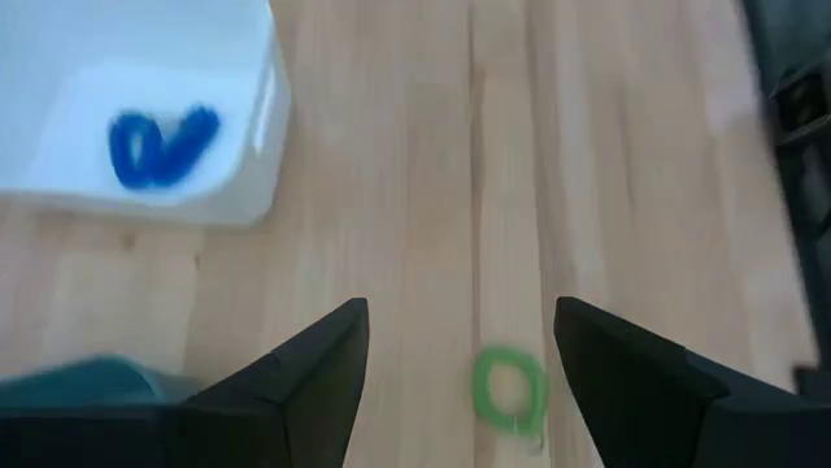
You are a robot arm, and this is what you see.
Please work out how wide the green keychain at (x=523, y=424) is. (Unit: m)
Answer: 0.045 m
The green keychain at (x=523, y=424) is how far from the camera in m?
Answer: 0.250 m
